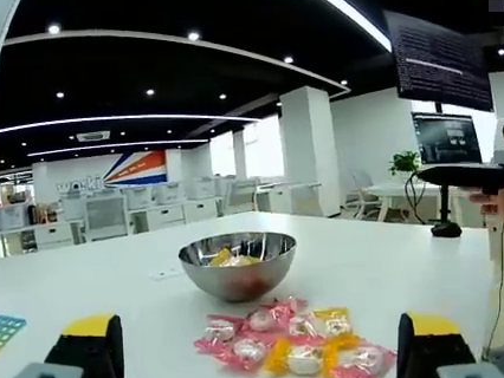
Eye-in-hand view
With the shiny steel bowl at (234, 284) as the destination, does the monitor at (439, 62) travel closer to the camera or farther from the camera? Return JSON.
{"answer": "closer"}
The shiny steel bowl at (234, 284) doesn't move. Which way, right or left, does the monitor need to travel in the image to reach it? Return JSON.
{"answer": "left"}
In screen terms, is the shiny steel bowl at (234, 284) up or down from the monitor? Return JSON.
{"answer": "down"}
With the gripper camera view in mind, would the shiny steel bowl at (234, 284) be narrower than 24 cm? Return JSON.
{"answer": true}
